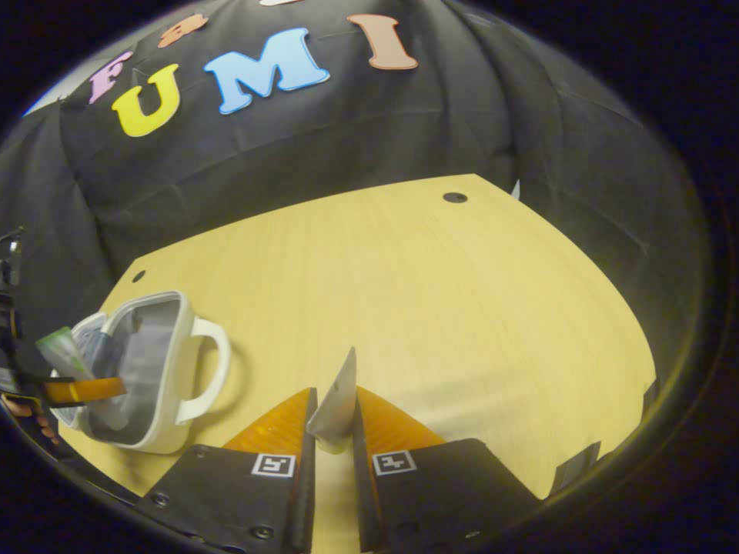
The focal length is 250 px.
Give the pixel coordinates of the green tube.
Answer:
(60, 347)

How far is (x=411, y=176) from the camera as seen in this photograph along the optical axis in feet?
2.217

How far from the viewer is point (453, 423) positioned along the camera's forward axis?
7.06 inches

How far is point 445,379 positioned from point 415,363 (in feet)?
0.123

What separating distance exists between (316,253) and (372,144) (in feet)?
1.432

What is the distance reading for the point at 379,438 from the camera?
8.2 cm

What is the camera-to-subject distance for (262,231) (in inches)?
19.48

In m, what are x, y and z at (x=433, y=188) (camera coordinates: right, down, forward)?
(0.160, -0.240, 0.547)

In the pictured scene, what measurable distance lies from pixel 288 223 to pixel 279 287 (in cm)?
22.3

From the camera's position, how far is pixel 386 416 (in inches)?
3.99

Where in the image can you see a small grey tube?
(336, 400)

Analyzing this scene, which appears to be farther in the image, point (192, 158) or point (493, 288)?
point (192, 158)

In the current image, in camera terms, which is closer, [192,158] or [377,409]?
[377,409]

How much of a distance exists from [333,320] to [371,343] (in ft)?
0.195

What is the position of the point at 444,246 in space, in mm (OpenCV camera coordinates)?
(119, -54, 371)

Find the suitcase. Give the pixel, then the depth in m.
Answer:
[176,368], 0.185 m

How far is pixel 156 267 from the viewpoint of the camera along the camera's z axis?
1.537ft

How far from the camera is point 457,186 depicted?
0.545m

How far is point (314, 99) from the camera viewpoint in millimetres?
477
